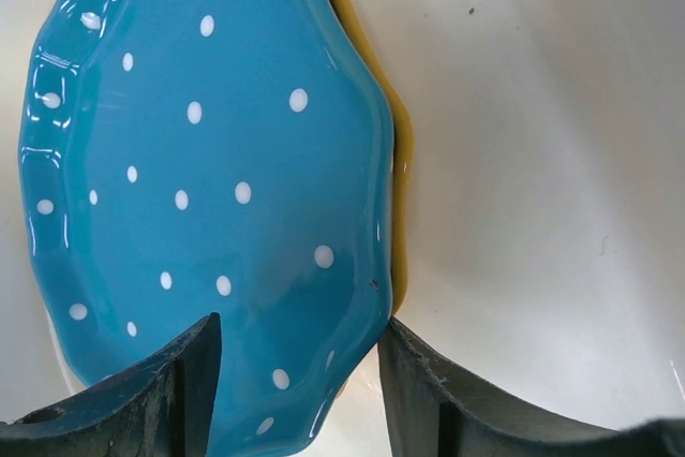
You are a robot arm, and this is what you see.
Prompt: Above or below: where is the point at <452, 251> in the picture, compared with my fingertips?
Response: above

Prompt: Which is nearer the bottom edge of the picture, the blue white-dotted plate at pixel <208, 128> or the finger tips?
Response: the finger tips

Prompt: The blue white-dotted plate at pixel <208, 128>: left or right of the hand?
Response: left

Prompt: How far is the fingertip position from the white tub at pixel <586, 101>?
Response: 10.6 centimeters

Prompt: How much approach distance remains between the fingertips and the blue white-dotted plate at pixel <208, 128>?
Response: 6.2 centimeters

